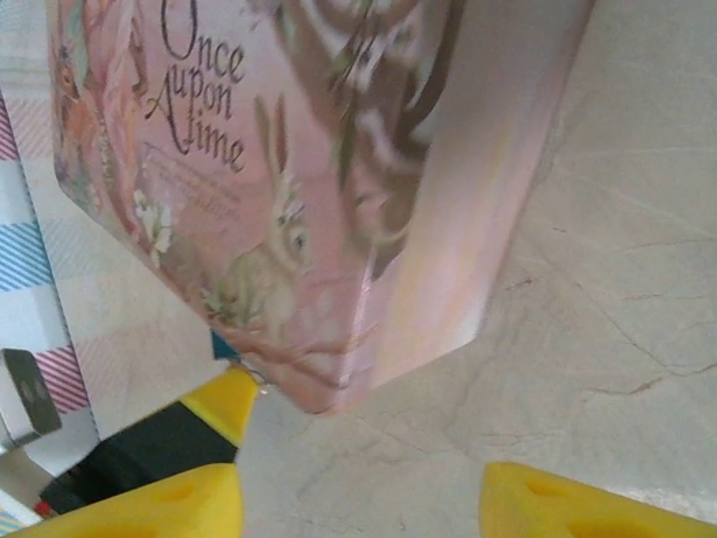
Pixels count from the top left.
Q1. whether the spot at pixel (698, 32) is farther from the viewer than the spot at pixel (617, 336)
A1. No.

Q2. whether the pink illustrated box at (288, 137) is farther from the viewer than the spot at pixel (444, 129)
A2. Yes.

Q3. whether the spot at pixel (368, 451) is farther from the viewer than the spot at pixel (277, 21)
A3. Yes.

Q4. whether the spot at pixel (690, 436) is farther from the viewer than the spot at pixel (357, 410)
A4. No.

